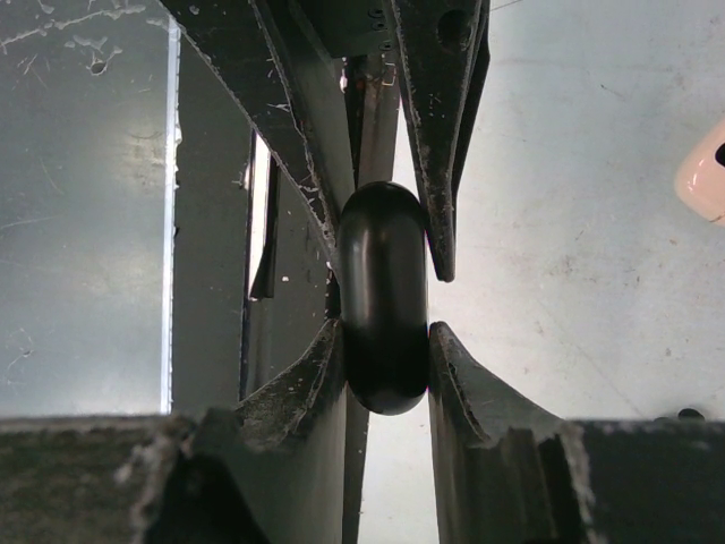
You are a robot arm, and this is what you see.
Which of these two is further from the camera: the spot at (79, 23), the spot at (320, 121)?
A: the spot at (79, 23) B: the spot at (320, 121)
=> A
what's the real distance the spot at (493, 342) to the spot at (694, 306)
A: 330 mm B: 190 mm C: 110 mm
=> C
If you stretched a string from the spot at (79, 23) straight to the spot at (24, 384), how long would it be?
A: 550 mm B: 292 mm
=> B
